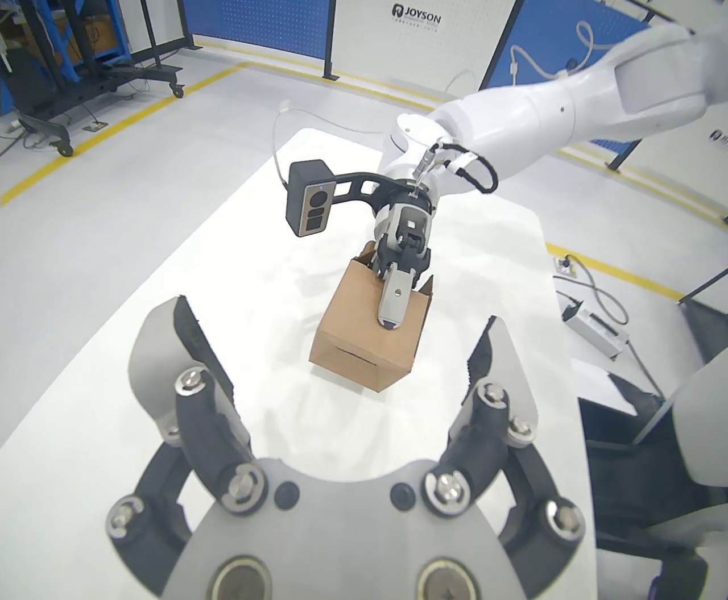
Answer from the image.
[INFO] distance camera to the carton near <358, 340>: 8 inches
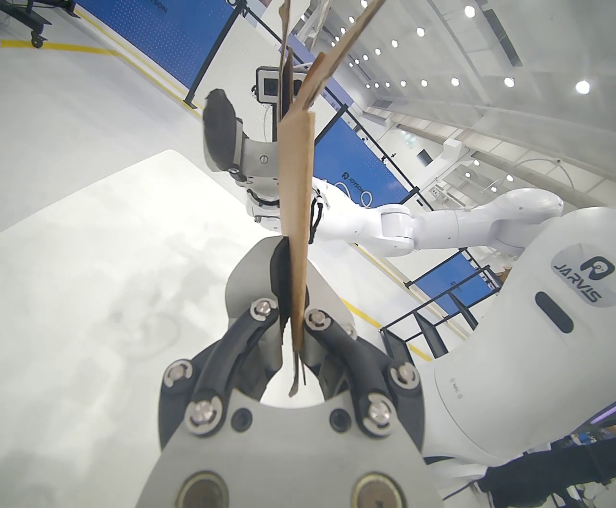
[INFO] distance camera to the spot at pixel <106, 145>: 52 inches
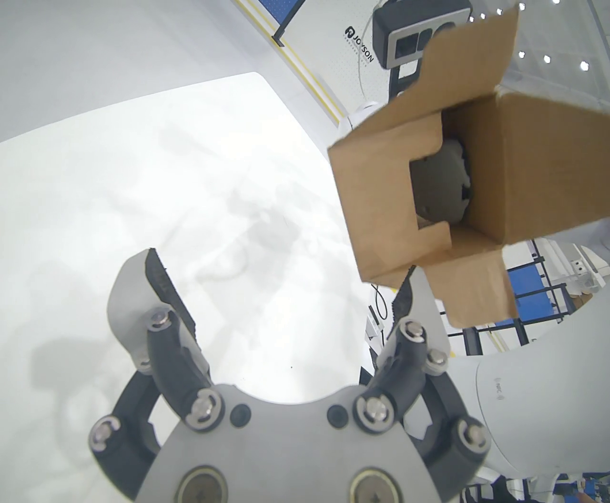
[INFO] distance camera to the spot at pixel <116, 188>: 10 inches
